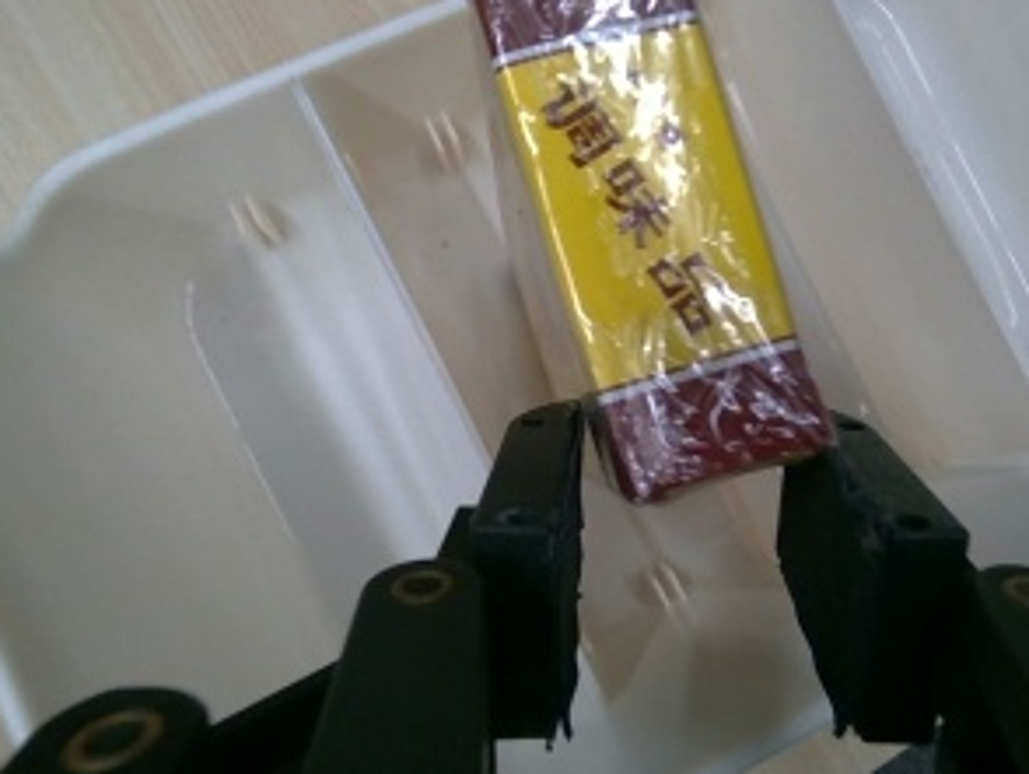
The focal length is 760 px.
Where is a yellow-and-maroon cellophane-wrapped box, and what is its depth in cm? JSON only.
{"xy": [705, 397], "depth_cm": 7.6}
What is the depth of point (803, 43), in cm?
19.3
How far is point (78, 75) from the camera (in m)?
0.192
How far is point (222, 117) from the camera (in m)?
0.147
